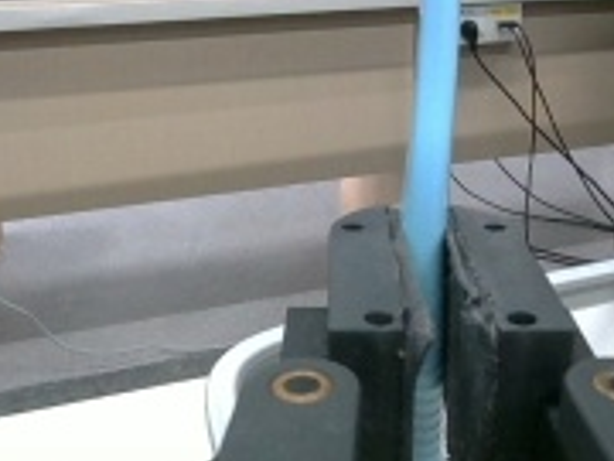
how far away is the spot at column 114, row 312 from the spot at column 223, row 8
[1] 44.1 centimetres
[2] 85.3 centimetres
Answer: [2] 85.3 centimetres
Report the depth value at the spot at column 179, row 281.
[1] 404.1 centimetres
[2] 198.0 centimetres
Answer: [2] 198.0 centimetres
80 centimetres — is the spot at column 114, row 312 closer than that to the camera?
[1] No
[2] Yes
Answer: [1] No
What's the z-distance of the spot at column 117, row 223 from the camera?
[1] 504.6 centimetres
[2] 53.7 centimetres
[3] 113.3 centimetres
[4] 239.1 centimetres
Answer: [4] 239.1 centimetres
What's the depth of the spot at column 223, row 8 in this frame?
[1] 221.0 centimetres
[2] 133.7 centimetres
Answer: [2] 133.7 centimetres
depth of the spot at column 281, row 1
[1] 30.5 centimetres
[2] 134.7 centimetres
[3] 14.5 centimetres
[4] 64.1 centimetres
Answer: [2] 134.7 centimetres
